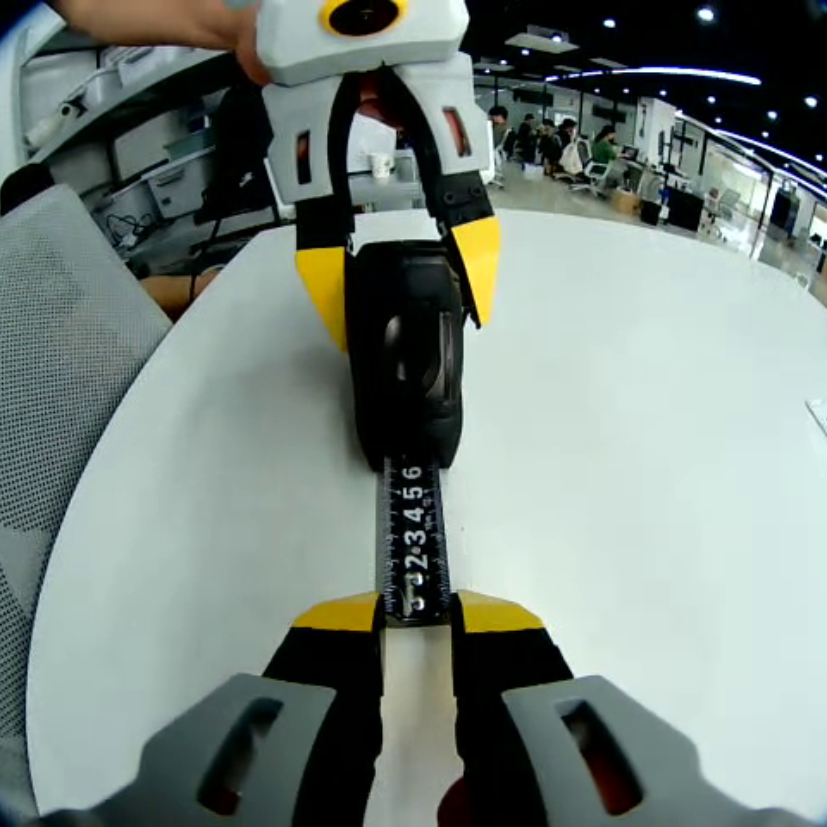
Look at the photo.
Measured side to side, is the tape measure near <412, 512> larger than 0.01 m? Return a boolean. True
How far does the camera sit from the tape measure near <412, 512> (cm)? 13.4 cm
